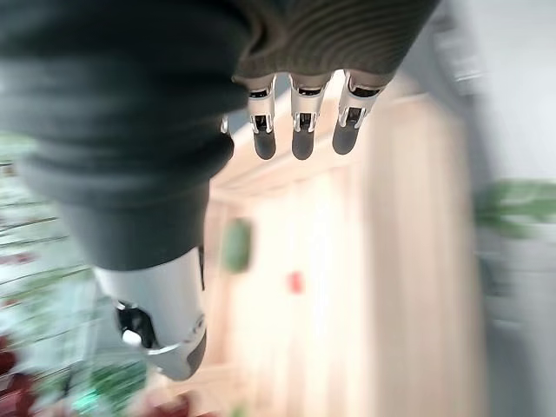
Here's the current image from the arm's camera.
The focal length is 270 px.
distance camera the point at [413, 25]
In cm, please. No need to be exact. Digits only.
7
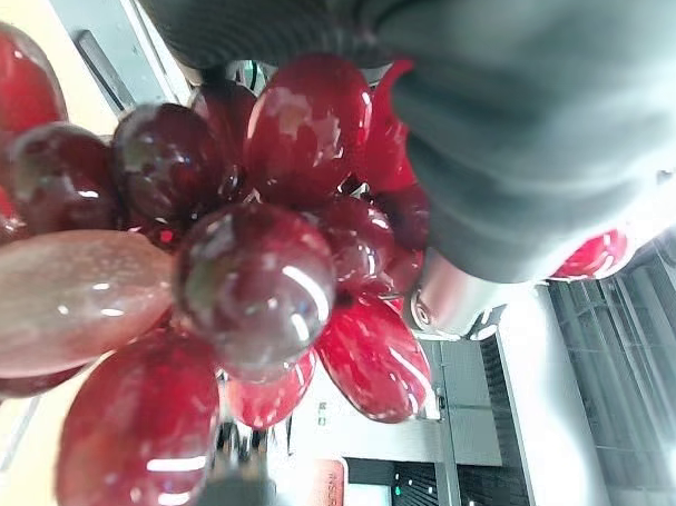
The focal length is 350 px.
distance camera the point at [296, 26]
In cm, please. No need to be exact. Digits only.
7
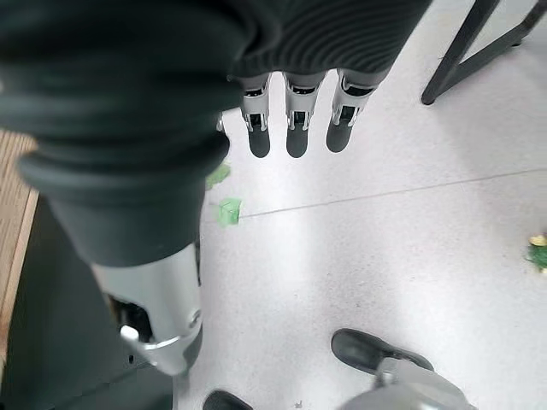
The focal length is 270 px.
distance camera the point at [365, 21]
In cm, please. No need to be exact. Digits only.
7
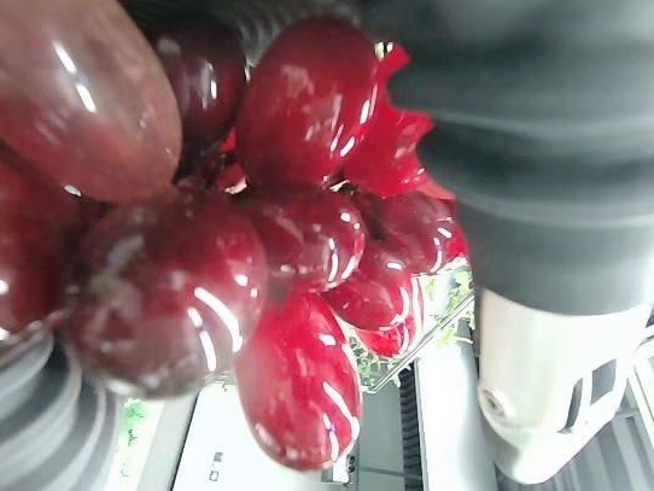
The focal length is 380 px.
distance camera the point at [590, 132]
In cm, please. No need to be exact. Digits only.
5
